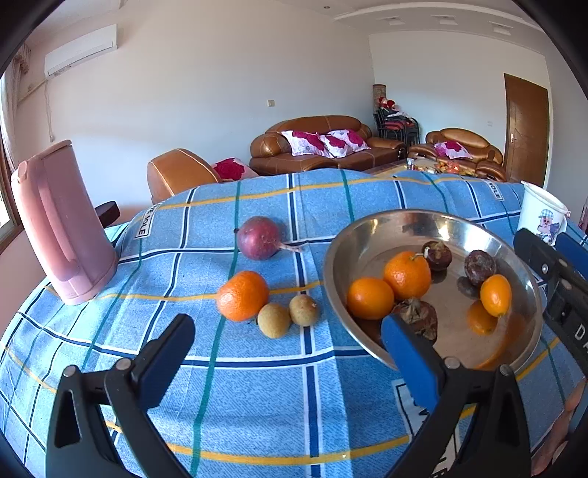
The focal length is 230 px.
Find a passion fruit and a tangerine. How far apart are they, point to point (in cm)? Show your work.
Passion fruit: pixel (258, 238), depth ≈ 24.4 cm
Tangerine: pixel (243, 296), depth ≈ 17.8 cm
Difference across the image ≈ 5.1 cm
Depth difference = 24.4 − 17.8 = 6.6 cm
Straight-line distance = √(difference across the image² + depth difference²) = √(5.1² + 6.6²) = 8.3 cm
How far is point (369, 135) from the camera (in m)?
3.08
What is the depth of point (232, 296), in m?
0.18
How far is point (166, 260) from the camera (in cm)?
27.1
